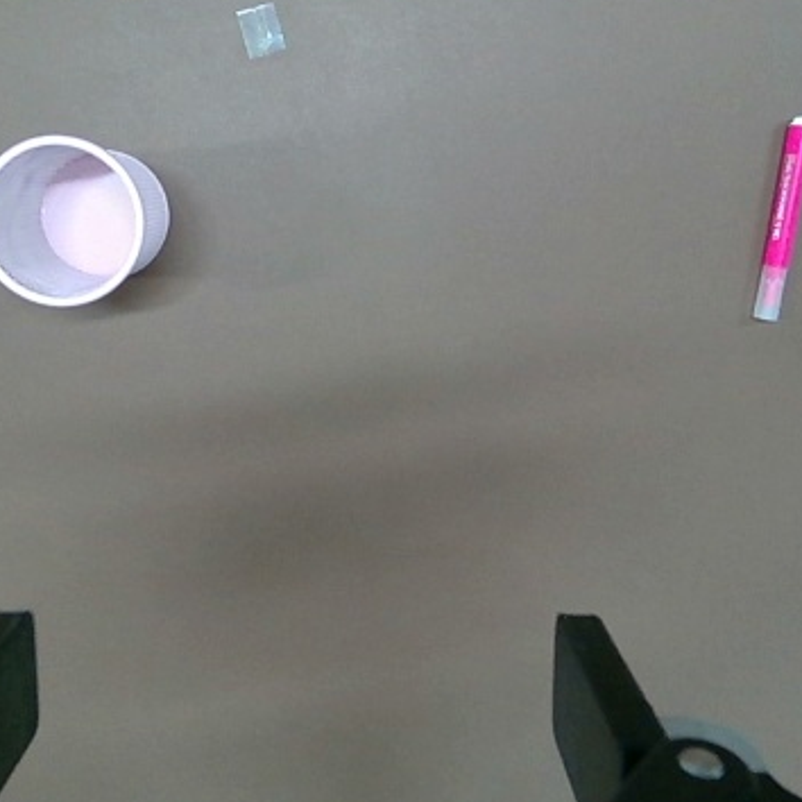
Does the small pale scrap at (263, 37) fall inside the left half of the frame?
yes

With x counting up from the image's left edge, would assigning the cup at (71, 214)'s x to the small pale scrap at (263, 37) by mistake give an x that is too small or too large?
too small

Which way should the gripper drift, left or right, to steer clear of the cup at (71, 214)?
right

Scanning upward from the bottom edge of the image, which of the cup at (71, 214) or the small pale scrap at (263, 37) do you hit first?
the cup

